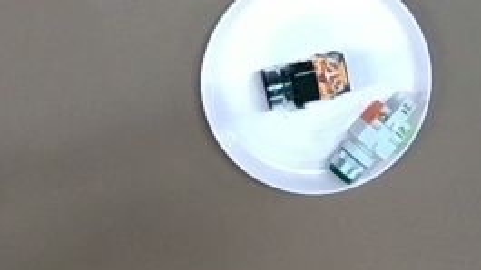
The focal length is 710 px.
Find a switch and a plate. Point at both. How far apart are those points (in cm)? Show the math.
Switch: pixel (374, 135), depth ≈ 55.4 cm
Plate: pixel (300, 15), depth ≈ 57.0 cm
Offset in the image plane ≈ 11.2 cm
Depth offset = 57.0 − 55.4 = 1.6 cm
Distance = √(offset in the image plane² + depth offset²) = √(11.2² + 1.6²) = 11.3 cm
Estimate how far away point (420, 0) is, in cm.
56.8
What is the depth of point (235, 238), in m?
0.609
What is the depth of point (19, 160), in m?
0.606
